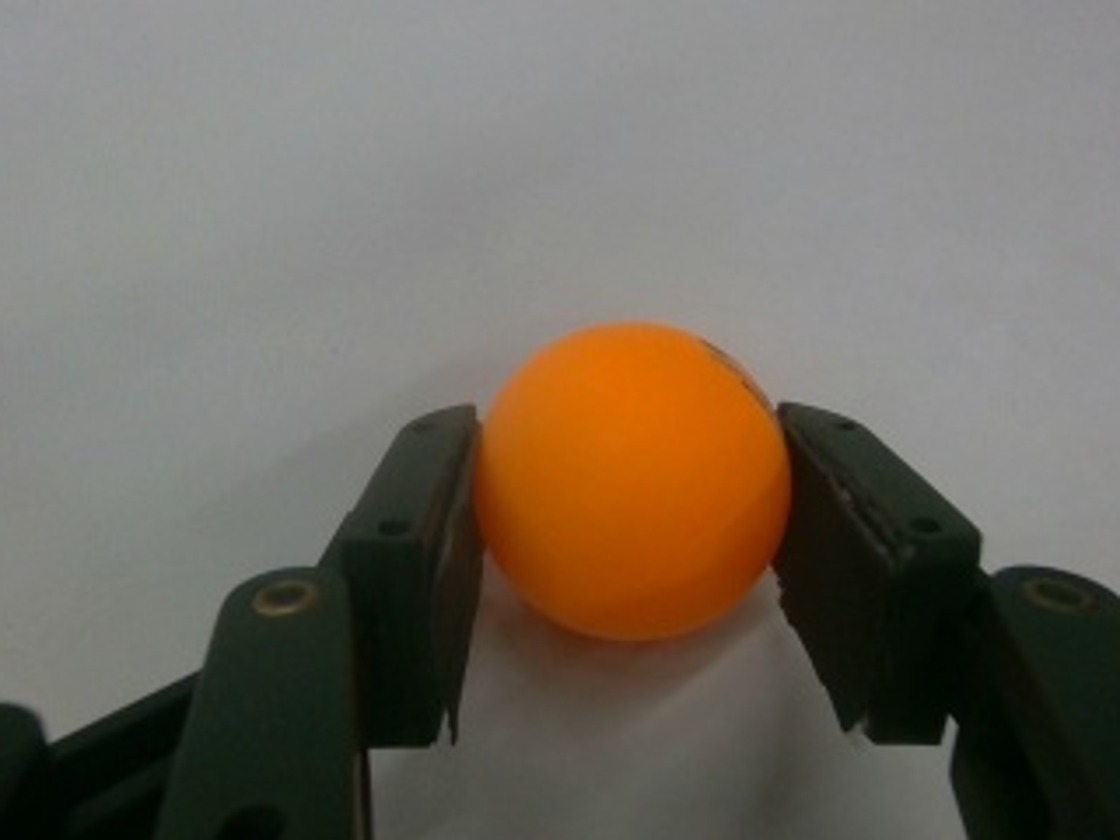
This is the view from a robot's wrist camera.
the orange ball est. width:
3.2 cm
